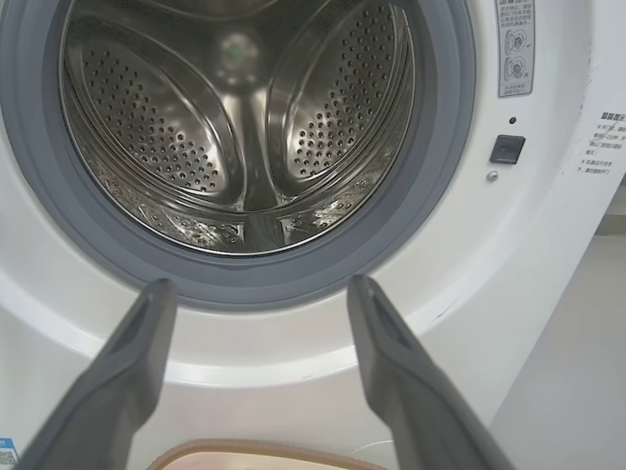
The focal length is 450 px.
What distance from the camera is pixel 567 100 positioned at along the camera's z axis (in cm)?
32.1

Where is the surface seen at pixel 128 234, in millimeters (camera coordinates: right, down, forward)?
(-159, 0, 365)

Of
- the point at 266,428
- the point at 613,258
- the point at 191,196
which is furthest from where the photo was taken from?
the point at 613,258

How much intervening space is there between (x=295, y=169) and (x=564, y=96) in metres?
0.395

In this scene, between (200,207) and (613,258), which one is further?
(613,258)

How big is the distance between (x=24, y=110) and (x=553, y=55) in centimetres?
35.8

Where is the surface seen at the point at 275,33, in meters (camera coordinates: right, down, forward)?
(-0.048, -0.262, 0.563)

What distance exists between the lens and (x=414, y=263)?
39.1 cm

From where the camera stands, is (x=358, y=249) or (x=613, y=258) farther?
(x=613, y=258)

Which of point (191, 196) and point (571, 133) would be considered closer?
point (571, 133)

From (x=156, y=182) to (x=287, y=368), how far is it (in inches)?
14.28

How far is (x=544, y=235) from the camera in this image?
1.216 ft

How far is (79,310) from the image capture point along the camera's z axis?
14.30 inches

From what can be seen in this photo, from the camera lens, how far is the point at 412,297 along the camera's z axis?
40.8cm

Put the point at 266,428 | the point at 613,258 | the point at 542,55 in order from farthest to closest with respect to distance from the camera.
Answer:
the point at 613,258
the point at 266,428
the point at 542,55

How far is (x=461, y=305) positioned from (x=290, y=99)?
14.33 inches

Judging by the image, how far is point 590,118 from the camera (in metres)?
0.322

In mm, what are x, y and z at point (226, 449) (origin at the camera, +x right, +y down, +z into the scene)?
(-87, 216, 443)

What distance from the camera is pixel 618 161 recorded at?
345mm

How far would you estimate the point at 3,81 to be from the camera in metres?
0.257

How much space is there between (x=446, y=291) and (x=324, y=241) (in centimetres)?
11.4

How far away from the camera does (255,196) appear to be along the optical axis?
0.689 metres

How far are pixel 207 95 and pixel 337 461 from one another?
19.51 inches
